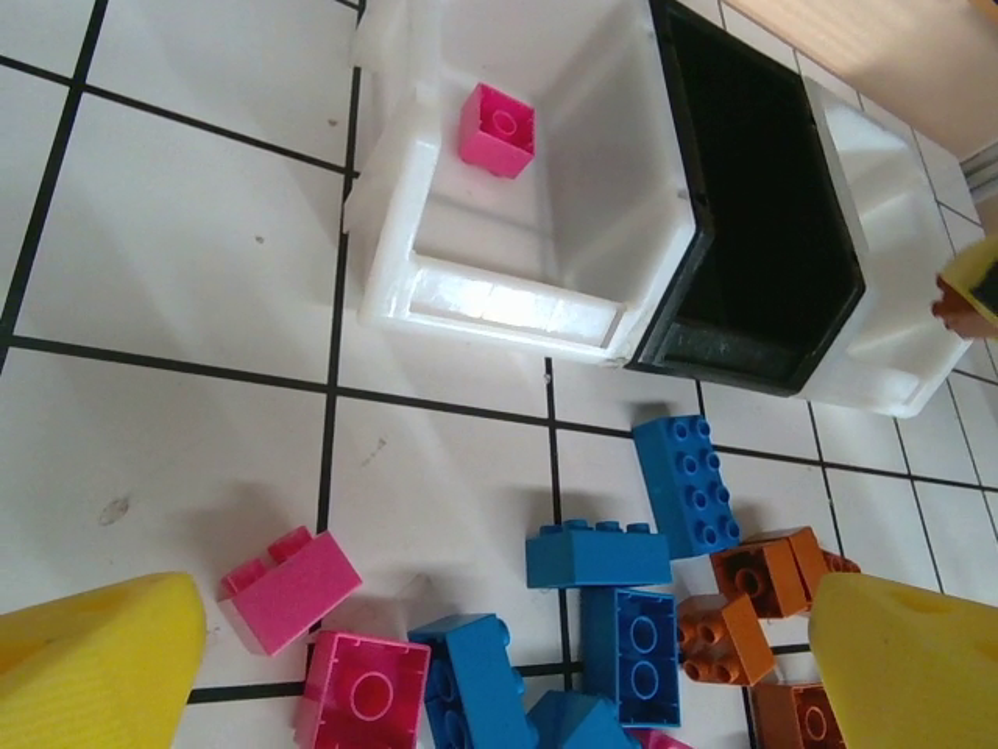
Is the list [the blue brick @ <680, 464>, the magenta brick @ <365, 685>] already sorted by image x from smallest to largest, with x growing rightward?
No
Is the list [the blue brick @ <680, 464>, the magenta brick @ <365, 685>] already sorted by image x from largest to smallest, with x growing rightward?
Yes
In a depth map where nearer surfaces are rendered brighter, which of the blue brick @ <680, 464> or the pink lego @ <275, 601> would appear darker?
The blue brick
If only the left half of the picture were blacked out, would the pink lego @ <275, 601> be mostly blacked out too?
Yes
